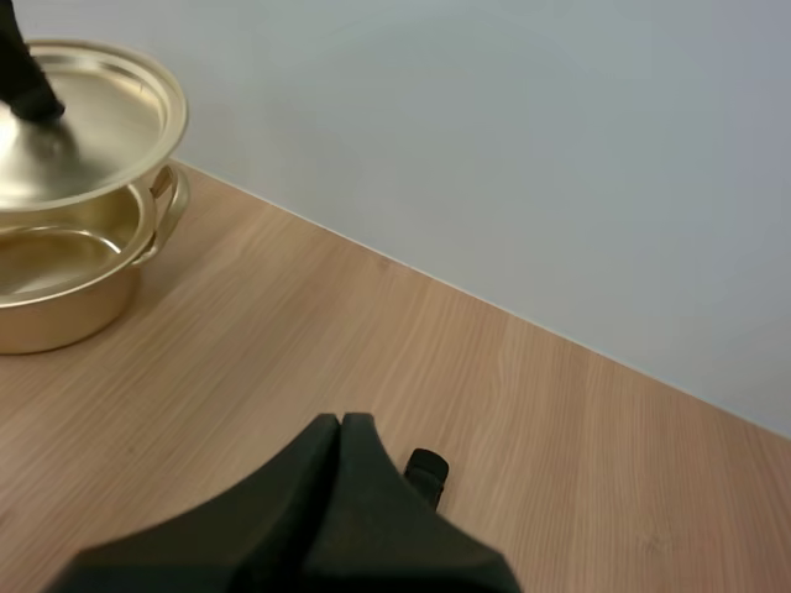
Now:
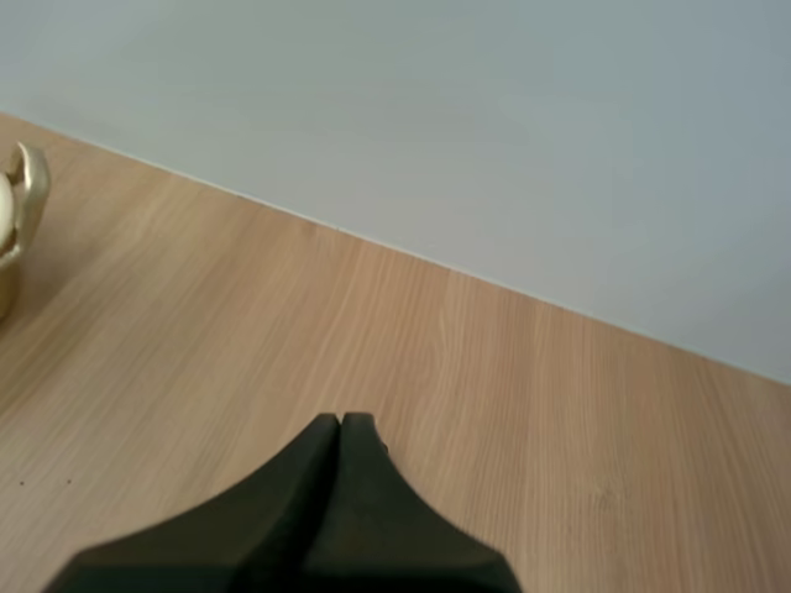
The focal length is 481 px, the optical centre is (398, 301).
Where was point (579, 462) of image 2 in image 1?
[627, 507]
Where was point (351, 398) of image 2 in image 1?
[415, 418]
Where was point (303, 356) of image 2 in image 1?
[374, 375]
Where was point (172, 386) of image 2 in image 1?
[259, 385]
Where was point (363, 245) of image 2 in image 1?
[432, 283]
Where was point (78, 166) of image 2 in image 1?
[191, 190]
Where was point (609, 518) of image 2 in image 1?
[656, 565]
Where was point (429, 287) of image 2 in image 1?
[490, 327]
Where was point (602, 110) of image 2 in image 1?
[668, 180]
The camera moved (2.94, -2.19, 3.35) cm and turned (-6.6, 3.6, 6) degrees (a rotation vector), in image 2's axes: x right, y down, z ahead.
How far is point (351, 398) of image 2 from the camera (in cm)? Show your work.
Same point in image 1: (415, 418)
Lens distortion: small
With the camera's turn undone = (415, 418) rotated by (6.6, -3.6, -6) degrees = (394, 360)
Parallax in x = 394 − 351 = 43 px
Pixels from centre = 394 − 398 = -4 px
Depth = (focal length × move right − pixels from centre × move ahead) ÷ parallax = (481 × 2.94 − (-4) × 3.35) ÷ 43 = (1414.14 − (-13.4)) ÷ 43 = 1427.54 ÷ 43 = 33.2 cm
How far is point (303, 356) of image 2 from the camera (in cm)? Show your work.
Same point in image 1: (374, 375)
Lens distortion: small
With the camera's turn undone = (374, 375) rotated by (6.6, -3.6, -6) degrees = (349, 323)
Parallax in x = 349 − 303 = 46 px
Pixels from centre = 349 − 398 = -49 px
Depth = (focal length × move right − pixels from centre × move ahead) ÷ parallax = (481 × 2.94 − (-49) × 3.35) ÷ 46 = (1414.14 − (-164.15)) ÷ 46 = 1578.29 ÷ 46 = 34.3 cm
